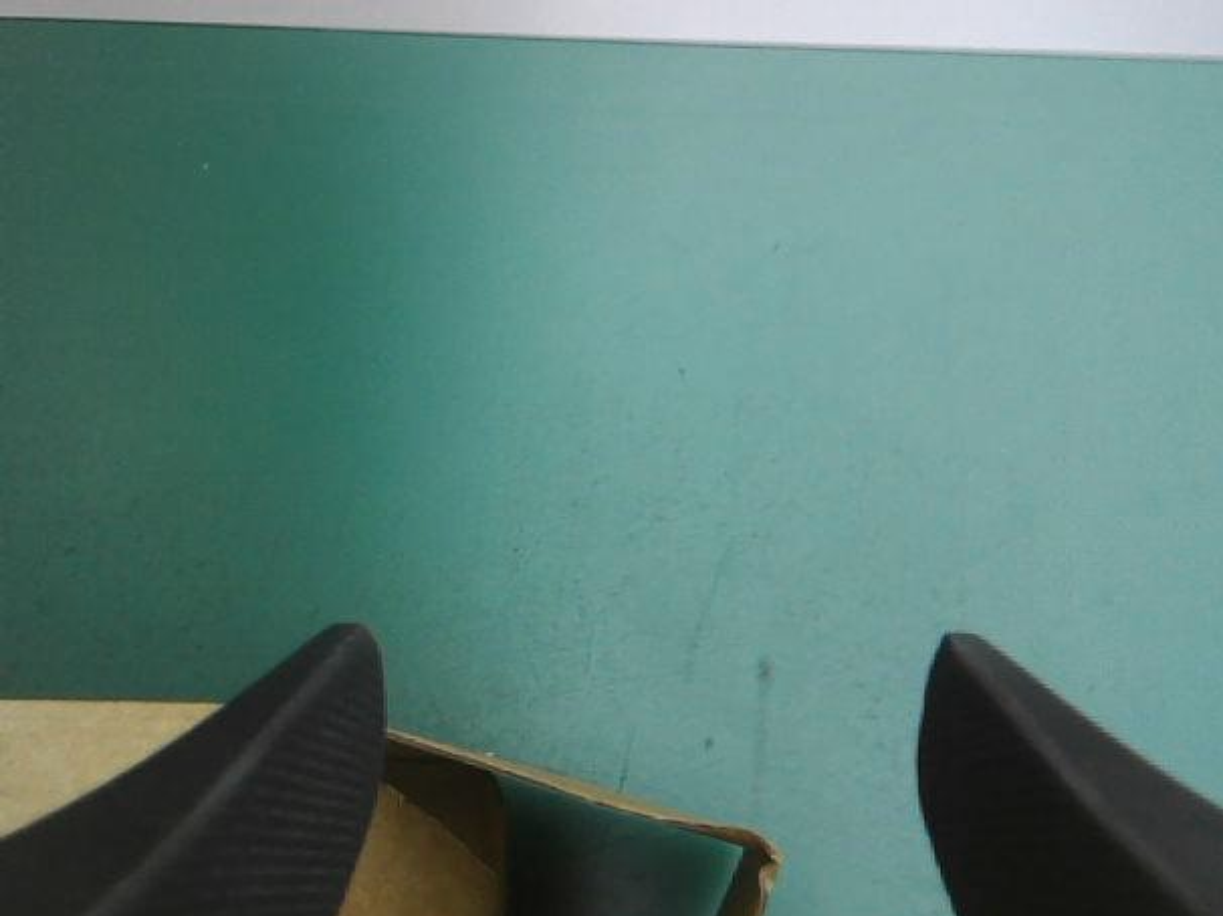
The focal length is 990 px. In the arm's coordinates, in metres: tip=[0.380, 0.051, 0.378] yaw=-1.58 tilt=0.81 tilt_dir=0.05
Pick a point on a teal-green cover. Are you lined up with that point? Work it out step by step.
Teal-green cover: at (660, 382)
Where the gripper would land if lowered vertically: (681, 845)
Gap right in the image ≈ -0.010 m
Gap up in the image ≈ 0.203 m
Image right, in the arm's axes = (cos(yaw), sin(yaw)) = (cos(-1.58), sin(-1.58)) = (-0.009, -1.000)
Image up, in the arm's axes = (-sin(yaw), cos(yaw)) = (1.000, -0.009)
Move = gap right × image right + gap up × image up = -0.010 × (-0.009, -1.000) + 0.203 × (1.000, -0.009) = (0.203, 0.008) m
New position = tip + move = (0.380, 0.051) + (0.203, 0.008) = (0.583, 0.059) m
Length of the move = √(0.203² + 0.008²) = 0.203 m
Lined up (within 0.02 m)? 0.203 ≥ 0.02, so no
